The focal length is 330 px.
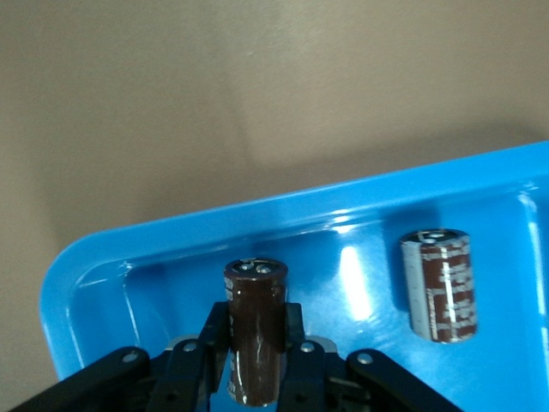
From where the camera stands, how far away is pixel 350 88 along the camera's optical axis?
0.162 m

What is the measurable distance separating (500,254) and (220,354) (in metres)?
0.148

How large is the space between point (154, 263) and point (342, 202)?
10.0 cm

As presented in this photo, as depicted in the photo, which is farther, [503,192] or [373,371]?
[503,192]

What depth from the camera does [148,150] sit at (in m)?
0.165

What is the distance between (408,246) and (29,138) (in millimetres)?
190

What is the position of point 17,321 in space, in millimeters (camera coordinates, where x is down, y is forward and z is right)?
(60, 177, -139)

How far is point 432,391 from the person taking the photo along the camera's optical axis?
0.095m

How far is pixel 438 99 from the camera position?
163 mm

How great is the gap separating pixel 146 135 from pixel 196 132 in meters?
0.025

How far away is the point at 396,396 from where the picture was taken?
0.304ft

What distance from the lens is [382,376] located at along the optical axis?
101 mm

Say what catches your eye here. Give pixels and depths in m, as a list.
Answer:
- tray (361, 222): 0.168 m

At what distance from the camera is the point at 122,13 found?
0.156 m

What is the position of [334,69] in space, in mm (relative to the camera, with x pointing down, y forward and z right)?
(-68, 161, 28)

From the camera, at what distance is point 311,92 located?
16.2cm

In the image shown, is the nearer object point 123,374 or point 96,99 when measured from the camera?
point 123,374
